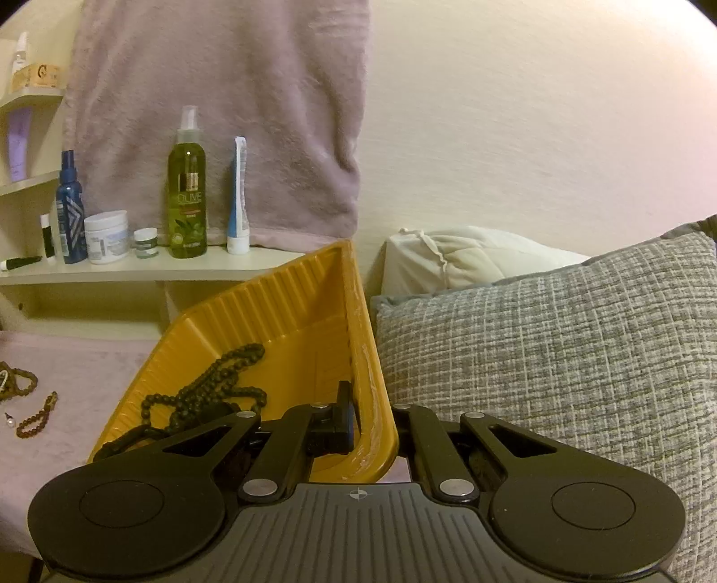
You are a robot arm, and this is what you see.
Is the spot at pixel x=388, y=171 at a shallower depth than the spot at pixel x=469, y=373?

nope

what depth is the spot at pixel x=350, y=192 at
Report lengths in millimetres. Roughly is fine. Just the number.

390

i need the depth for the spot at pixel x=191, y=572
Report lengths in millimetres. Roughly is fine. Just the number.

34

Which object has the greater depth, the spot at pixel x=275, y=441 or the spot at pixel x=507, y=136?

spot at pixel x=507, y=136

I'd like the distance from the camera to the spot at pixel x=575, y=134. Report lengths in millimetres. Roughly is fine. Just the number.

427

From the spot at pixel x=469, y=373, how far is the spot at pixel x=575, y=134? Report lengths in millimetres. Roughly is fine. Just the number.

474

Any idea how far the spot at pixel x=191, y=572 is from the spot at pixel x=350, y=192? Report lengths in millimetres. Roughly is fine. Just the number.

399

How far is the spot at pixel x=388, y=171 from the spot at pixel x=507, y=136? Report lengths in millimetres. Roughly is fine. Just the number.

197

